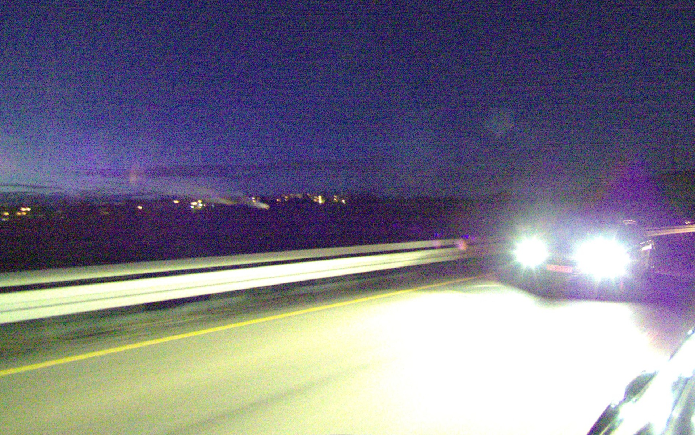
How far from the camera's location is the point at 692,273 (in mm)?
9298

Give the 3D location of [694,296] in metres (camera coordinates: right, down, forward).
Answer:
(6.54, 1.49, 6.68)

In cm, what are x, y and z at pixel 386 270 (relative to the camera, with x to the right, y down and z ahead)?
(116, 146, 947)

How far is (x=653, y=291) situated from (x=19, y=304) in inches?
1111

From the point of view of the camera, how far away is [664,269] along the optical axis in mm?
10166

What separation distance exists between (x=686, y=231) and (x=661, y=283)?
1317 inches

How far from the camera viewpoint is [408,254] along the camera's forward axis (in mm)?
8227

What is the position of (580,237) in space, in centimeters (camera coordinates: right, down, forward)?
(540, 53, 816)

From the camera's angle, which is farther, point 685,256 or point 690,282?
point 685,256

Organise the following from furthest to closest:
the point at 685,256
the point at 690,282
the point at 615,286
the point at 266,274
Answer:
the point at 266,274 → the point at 685,256 → the point at 690,282 → the point at 615,286

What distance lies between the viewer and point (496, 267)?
34.1 feet

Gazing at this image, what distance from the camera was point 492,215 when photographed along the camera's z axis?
71.0 meters

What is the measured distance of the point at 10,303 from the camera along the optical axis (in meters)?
20.7

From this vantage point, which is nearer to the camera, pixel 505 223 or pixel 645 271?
pixel 645 271

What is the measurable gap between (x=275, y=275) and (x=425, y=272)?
41.2 metres

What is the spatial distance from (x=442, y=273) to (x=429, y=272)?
323 millimetres

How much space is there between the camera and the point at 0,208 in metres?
22.2

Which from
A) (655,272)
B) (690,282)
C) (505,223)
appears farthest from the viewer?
(505,223)

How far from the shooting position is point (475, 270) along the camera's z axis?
9776mm

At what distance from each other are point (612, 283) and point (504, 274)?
8.03ft

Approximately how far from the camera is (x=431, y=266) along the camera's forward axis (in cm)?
944

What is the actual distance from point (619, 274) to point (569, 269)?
0.81m
